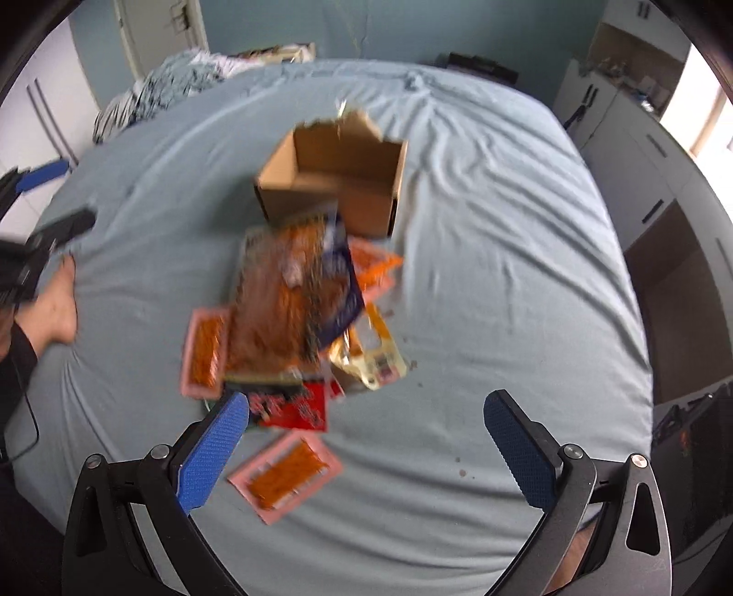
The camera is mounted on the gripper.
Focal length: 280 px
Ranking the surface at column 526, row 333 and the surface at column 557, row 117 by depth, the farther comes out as the surface at column 557, row 117.
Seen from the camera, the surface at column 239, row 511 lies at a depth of 23 cm.
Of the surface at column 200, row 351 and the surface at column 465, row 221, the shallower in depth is the surface at column 200, row 351.
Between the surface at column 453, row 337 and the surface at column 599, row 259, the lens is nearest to the surface at column 453, row 337.
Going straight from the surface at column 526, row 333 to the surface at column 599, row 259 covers 27 cm.
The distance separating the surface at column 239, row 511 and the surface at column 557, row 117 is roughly 199 cm.
